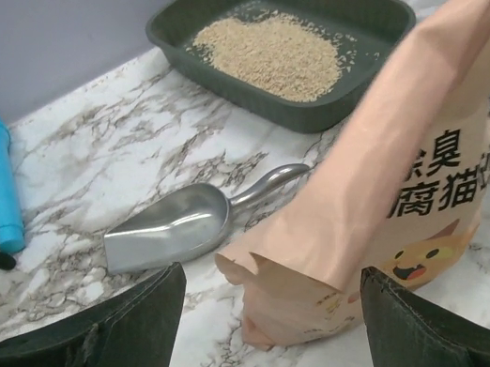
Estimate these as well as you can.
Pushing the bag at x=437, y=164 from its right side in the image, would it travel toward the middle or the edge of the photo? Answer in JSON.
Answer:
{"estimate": "the middle"}
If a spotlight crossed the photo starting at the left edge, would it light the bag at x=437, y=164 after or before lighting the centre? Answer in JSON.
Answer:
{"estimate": "after"}
